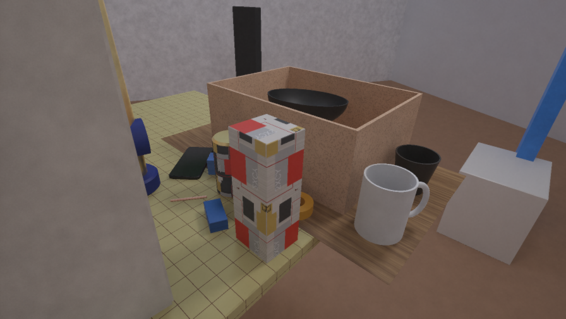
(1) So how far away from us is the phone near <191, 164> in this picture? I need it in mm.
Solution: 664
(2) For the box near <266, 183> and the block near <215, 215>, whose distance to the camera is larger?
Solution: block
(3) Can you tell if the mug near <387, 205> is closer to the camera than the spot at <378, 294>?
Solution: Yep
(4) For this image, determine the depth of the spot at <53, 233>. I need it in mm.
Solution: 243
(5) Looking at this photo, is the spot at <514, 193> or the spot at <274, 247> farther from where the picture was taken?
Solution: spot at <514, 193>
